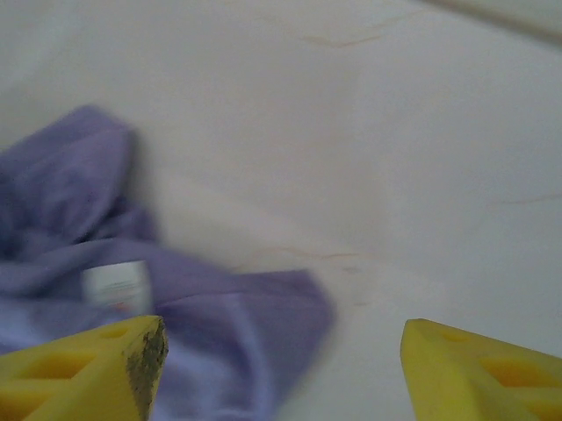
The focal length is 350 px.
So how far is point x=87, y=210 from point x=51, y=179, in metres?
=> Straight line: 0.032 meters.
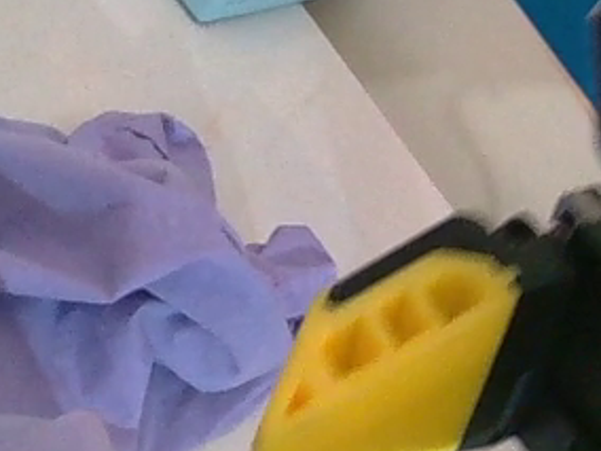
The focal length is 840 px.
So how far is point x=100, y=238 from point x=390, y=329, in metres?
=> Straight line: 0.174 meters.
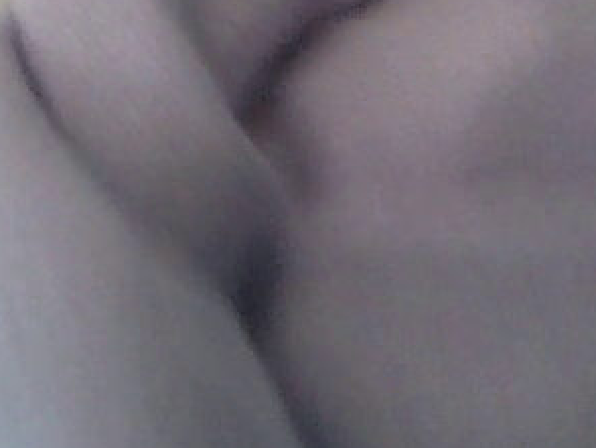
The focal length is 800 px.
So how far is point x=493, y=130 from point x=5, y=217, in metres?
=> Straight line: 0.045 meters.
